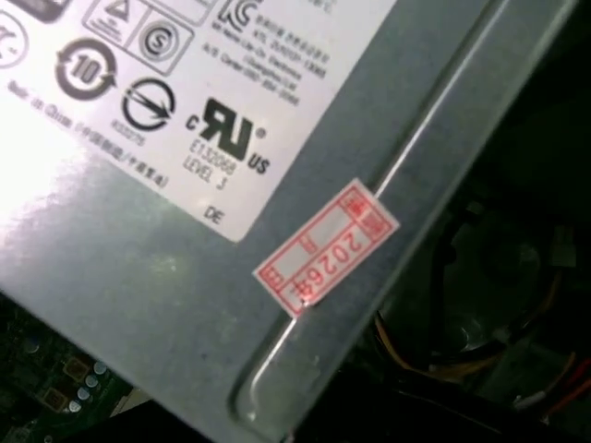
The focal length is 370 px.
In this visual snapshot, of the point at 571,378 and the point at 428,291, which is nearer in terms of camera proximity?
the point at 571,378

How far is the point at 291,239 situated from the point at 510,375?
0.19 m

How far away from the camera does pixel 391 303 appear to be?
0.19 metres

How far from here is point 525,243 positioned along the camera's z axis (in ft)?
0.61

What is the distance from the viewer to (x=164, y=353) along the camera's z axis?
3.9 centimetres

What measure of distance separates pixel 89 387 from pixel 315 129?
193mm

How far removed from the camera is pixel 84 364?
179mm

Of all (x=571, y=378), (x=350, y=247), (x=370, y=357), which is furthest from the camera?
(x=370, y=357)

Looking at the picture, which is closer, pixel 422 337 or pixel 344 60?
pixel 344 60

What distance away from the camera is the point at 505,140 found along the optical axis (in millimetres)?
142

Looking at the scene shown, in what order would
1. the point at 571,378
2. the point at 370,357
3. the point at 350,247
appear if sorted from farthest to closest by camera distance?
the point at 370,357 → the point at 571,378 → the point at 350,247

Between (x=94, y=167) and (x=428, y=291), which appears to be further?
(x=428, y=291)

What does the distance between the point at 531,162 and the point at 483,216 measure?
4.6 cm

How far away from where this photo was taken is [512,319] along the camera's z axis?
0.608 ft

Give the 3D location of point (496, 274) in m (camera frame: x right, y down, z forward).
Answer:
(0.105, 0.024, 0.187)

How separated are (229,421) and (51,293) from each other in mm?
24

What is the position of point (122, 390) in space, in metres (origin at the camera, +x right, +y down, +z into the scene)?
(-0.085, 0.080, 0.179)

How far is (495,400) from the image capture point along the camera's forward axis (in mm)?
180

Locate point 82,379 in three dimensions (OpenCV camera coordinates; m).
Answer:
(-0.104, 0.074, 0.178)

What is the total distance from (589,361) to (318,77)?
0.16 meters

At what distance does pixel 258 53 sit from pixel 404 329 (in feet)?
0.58

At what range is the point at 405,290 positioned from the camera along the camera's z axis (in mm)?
189

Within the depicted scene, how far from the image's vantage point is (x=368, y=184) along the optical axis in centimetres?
3.9
